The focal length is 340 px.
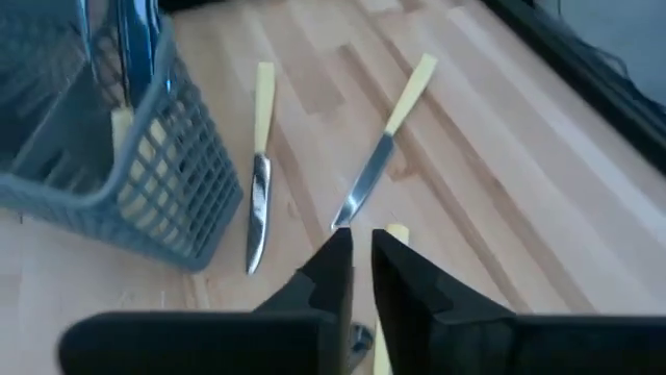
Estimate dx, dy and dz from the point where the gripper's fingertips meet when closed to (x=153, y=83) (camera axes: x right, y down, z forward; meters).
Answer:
(-0.092, -0.065, 0.045)

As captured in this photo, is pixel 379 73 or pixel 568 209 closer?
pixel 568 209

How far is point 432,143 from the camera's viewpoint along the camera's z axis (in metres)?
0.317

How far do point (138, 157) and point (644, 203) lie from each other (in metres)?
0.377

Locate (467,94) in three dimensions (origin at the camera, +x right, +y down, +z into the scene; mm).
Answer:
(140, -93, 346)

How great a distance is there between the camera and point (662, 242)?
0.872 feet

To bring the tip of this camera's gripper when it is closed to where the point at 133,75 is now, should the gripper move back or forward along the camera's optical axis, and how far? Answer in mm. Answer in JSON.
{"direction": "forward", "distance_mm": 65}

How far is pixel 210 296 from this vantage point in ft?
0.828

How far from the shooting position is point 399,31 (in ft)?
1.296

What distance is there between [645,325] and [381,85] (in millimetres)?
341

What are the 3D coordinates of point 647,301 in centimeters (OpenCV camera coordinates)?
(23.0, 8.5, 24.4)

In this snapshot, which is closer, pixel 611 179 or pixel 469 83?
pixel 611 179

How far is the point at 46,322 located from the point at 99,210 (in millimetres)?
169

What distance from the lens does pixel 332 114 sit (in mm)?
336

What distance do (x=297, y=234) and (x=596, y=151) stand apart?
0.932 ft

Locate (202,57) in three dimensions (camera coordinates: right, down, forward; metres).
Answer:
(-0.145, -0.143, 0.378)

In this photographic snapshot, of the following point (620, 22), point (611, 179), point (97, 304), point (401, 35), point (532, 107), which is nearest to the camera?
point (97, 304)

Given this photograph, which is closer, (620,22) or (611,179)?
(611,179)

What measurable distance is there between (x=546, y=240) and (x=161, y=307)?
30.2 cm

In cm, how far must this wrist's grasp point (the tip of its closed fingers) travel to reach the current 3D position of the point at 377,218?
17.4

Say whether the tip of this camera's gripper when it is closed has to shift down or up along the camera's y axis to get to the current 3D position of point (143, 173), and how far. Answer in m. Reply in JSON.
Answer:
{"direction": "up", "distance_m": 0.024}

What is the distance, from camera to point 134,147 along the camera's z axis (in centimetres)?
15.0

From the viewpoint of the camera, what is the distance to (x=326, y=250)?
0.280ft

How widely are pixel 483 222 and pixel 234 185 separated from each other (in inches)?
8.04

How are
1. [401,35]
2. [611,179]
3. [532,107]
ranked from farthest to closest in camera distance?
[401,35], [532,107], [611,179]

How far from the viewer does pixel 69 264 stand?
0.265 metres

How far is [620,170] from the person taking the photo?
0.980 ft
